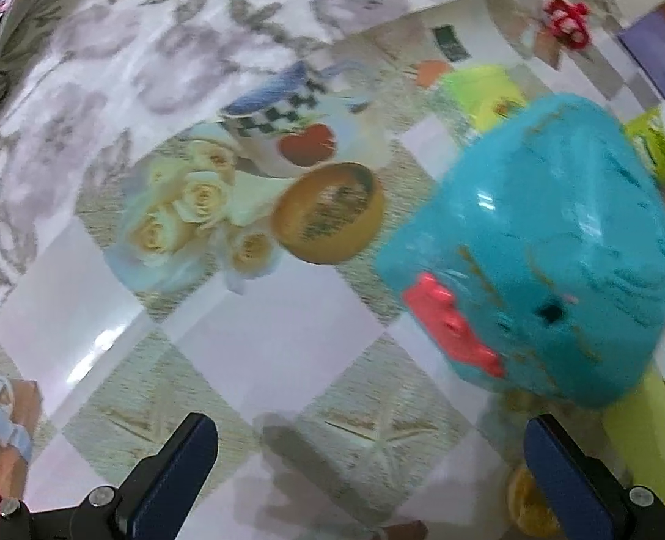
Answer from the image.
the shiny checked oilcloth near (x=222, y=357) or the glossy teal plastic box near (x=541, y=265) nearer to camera The glossy teal plastic box.
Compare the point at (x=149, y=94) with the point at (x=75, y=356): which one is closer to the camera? The point at (x=75, y=356).
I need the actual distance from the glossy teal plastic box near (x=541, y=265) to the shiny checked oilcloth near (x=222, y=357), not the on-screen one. 0.113 m.
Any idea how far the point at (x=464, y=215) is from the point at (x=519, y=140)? 0.025 m.
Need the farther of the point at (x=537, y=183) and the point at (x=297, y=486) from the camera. The point at (x=297, y=486).
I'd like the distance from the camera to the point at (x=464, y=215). 0.077 m.
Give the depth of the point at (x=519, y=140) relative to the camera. 0.078 m.
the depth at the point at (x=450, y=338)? 0.124 m.
